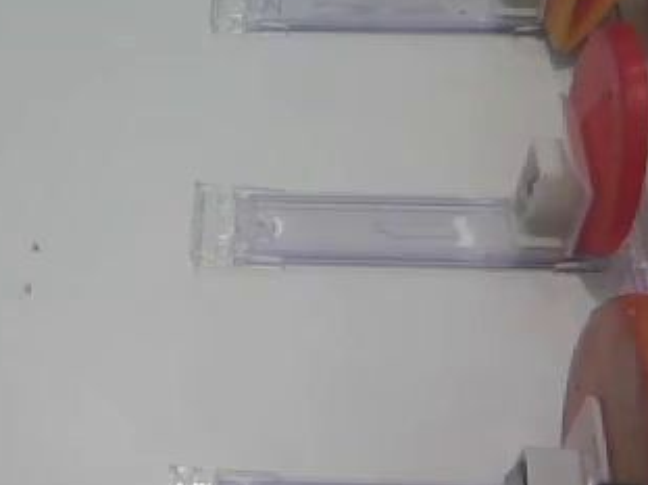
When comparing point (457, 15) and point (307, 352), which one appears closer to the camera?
point (307, 352)

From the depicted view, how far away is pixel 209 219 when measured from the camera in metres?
0.406

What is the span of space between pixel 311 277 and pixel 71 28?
18.2 centimetres

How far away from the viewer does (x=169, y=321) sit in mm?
376

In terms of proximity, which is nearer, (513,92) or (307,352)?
(307,352)

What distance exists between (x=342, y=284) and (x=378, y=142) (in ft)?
0.245

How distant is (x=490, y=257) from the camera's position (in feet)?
1.283

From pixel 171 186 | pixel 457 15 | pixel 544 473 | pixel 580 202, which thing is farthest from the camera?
pixel 457 15

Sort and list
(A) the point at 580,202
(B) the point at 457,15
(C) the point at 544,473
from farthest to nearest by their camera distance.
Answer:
(B) the point at 457,15 > (A) the point at 580,202 > (C) the point at 544,473

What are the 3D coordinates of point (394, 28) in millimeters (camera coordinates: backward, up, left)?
(-477, 99, -32)

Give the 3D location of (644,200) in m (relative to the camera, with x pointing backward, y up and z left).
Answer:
(-0.391, 0.015, -0.120)

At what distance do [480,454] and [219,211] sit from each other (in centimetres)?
14.2

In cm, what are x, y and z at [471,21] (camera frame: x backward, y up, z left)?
(-47.5, 10.0, -6.7)

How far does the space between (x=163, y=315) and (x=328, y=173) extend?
0.093m

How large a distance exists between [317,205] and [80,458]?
0.137 m

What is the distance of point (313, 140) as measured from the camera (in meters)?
0.432

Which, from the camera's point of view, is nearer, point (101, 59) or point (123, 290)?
point (123, 290)

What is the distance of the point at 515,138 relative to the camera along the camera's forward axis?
0.431 metres

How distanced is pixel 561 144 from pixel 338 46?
141 millimetres

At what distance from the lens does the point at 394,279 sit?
0.387 m

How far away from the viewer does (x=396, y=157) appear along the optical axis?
1.400 ft

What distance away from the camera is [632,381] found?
0.273 metres

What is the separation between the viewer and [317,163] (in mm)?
425
